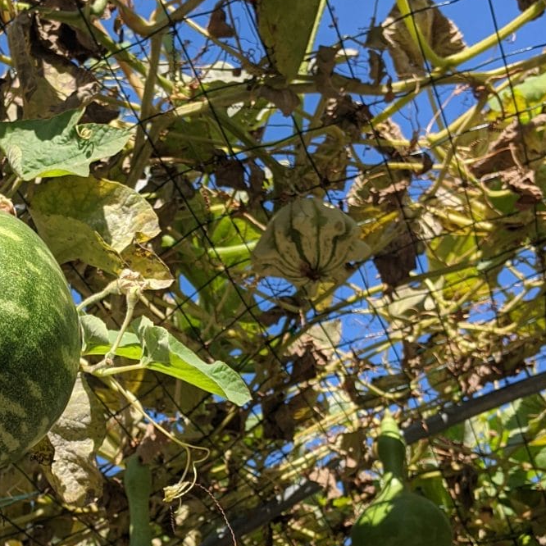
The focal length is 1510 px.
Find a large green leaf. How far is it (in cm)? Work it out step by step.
Position in the image: (166, 357)
Endpoints: (81, 318), (251, 393)
Size in the image = √((251 − 81)² + (393 − 318)²) = 186 px
Actual size ≈ 12.0 cm
Distance = focal length × actual size / size in the image = 1510 × 12.0 / 186 = 97.4 cm
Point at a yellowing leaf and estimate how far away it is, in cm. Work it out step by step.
Position in the image: (77, 448)
Endpoints: (74, 505), (82, 373)
Size in the image = √((82 − 74)² + (505 − 373)²) = 132 px
Actual size ≈ 10.2 cm
Distance = focal length × actual size / size in the image = 1510 × 10.2 / 132 = 116.7 cm
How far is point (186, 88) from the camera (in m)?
1.330
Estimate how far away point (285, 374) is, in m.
1.445
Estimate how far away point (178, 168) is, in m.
1.379
